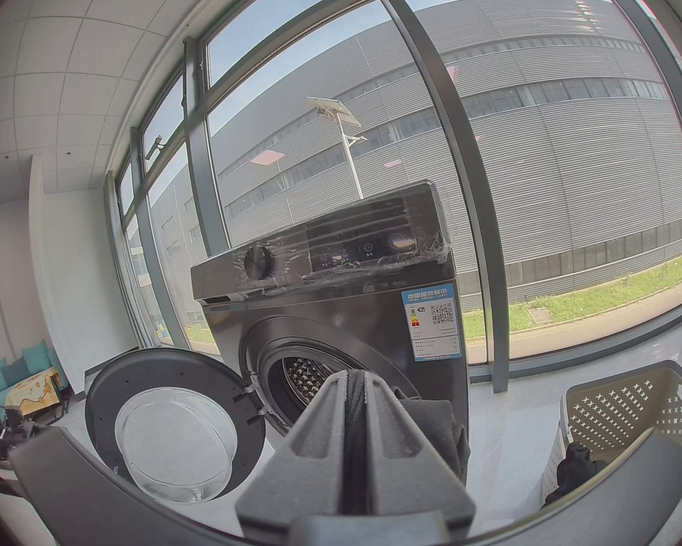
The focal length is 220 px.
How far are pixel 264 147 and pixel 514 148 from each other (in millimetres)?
1239

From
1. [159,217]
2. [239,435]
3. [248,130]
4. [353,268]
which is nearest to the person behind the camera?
[353,268]

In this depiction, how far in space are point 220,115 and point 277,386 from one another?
5.683 feet

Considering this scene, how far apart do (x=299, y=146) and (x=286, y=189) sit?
0.236 metres

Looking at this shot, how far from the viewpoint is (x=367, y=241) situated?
0.270 metres

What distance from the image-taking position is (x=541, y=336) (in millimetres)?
716

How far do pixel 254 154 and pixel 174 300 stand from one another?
1.940 metres

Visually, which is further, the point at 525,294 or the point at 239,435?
the point at 525,294

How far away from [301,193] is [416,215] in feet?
3.032

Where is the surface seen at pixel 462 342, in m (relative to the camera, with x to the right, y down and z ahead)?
(0.160, 0.095, 0.257)

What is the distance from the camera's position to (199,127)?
3.988 ft

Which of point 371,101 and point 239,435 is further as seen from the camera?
point 371,101

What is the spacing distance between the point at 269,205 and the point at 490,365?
137.9cm

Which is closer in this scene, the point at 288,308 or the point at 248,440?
the point at 288,308

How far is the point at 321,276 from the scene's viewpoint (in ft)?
1.008

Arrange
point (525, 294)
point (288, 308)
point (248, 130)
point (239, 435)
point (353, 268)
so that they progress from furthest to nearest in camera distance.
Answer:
point (248, 130), point (525, 294), point (239, 435), point (288, 308), point (353, 268)

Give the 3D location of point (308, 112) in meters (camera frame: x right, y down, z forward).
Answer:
(-0.173, -0.812, 0.925)

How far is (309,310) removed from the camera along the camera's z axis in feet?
1.128

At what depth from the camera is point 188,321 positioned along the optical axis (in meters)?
2.012

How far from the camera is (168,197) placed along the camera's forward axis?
5.670ft

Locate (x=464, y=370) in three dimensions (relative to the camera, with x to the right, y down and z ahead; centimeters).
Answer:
(17.3, 14.0, 26.4)

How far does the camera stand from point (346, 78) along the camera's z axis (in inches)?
31.41

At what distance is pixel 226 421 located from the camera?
0.434 meters
